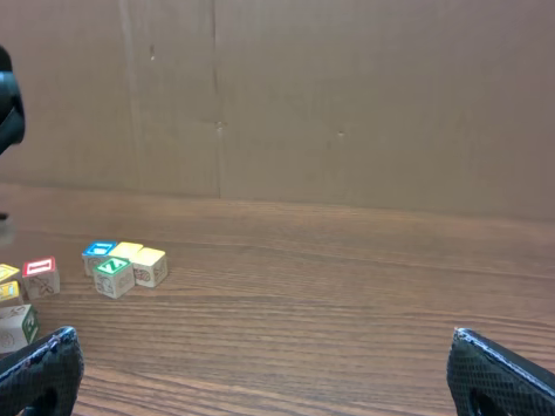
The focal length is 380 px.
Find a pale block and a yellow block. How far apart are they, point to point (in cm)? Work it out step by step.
Pale block: at (40, 270), depth: about 39.9 cm
Yellow block: at (4, 292), depth: about 36.6 cm
Gap across the image: about 2.3 cm
Depth gap = 39.9 - 36.6 = 3.3 cm
Straight-line distance = sqrt(gap across the image^2 + depth gap^2) = sqrt(2.3^2 + 3.3^2) = 4.0 cm
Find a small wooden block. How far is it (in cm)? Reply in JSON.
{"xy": [12, 327], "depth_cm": 32.5}
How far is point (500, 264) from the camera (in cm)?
46.6
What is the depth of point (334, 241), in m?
0.513
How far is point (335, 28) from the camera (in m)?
0.515
